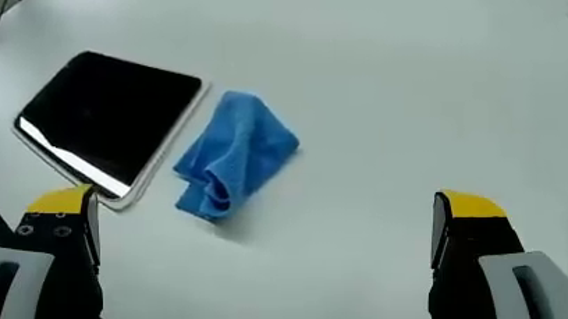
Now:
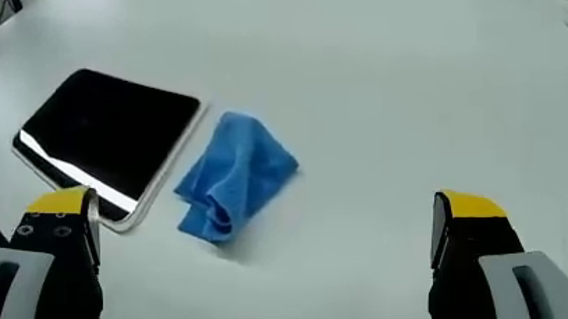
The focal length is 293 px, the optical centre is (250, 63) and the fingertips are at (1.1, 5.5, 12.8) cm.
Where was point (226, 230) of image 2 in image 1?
[224, 207]
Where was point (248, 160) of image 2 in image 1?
[248, 138]
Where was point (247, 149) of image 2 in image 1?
[247, 126]
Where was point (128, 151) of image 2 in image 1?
[128, 131]
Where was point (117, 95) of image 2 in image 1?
[119, 76]
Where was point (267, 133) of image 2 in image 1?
[269, 111]
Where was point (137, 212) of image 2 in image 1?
[135, 190]
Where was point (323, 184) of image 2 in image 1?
[324, 167]
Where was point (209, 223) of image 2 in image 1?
[207, 199]
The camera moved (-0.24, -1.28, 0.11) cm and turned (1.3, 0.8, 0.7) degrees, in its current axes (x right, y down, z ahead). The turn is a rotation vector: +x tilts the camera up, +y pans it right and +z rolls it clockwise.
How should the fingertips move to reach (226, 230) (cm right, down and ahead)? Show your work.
Same point in image 1: (224, 207)
Lens distortion: too large to triangulate
Estimated depth ≈ 17.0 cm
Right of the camera ≈ -1.6 cm
Down from the camera ≈ 11.0 cm
From the fingertips = (right, down, depth) − fingertips = (-1.6, 11.0, 17.0) − (1.1, 5.5, 12.8) = (-2.7, 5.5, 4.2) cm
Between the fingers? no
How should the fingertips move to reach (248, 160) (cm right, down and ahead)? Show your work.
Same point in image 1: (248, 138)
Lens distortion: too large to triangulate
Estimated depth ≈ 21.8 cm
Right of the camera ≈ -0.1 cm
Down from the camera ≈ 7.6 cm
From the fingertips = (right, down, depth) − fingertips = (-0.1, 7.6, 21.8) − (1.1, 5.5, 12.8) = (-1.2, 2.1, 9.0) cm
Between the fingers? no
